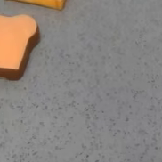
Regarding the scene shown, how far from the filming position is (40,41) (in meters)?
0.422

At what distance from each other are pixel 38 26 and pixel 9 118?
0.602ft

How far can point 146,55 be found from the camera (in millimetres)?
407

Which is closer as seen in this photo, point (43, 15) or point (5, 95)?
point (5, 95)

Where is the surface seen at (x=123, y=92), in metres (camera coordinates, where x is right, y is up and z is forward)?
(0.051, -0.015, 0.353)

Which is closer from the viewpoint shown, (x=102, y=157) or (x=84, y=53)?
(x=102, y=157)

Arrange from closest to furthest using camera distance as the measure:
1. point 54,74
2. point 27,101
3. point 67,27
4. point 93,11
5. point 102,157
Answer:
point 102,157, point 27,101, point 54,74, point 67,27, point 93,11

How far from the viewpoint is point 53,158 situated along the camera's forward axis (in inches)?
11.21

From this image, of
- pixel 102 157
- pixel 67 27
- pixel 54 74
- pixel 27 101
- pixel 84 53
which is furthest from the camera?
pixel 67 27

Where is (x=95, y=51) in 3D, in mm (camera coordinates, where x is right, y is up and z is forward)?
(21, 42, 411)

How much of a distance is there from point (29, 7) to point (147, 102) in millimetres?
265

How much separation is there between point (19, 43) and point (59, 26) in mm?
93

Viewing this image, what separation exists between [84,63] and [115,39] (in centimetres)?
7.2

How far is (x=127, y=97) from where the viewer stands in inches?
13.73

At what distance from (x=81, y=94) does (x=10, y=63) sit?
0.312 feet

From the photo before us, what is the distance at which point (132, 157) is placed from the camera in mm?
289

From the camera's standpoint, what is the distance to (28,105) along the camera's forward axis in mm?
333

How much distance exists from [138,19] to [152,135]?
230 millimetres

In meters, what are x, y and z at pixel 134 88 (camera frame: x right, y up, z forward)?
(0.065, -0.010, 0.361)

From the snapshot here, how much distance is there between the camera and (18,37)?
1.278 feet

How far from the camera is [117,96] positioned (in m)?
0.349

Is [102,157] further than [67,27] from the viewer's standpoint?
No

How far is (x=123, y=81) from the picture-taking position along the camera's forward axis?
1.207 feet
